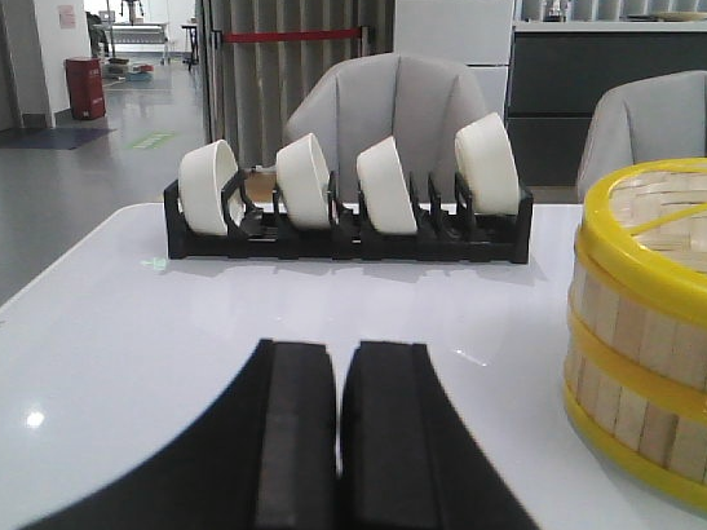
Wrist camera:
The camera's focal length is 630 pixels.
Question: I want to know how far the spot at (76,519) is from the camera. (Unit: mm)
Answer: Around 72 mm

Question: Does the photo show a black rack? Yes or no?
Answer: Yes

